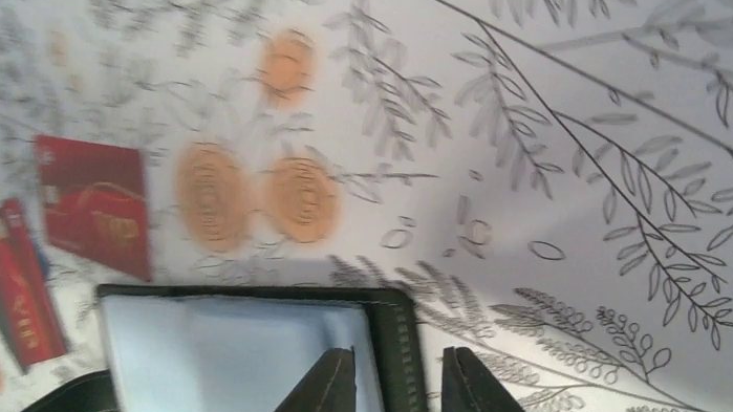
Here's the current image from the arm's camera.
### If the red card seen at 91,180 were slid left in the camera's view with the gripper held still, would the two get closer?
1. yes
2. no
2. no

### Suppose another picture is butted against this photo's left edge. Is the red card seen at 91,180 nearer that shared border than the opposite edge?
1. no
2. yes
2. yes

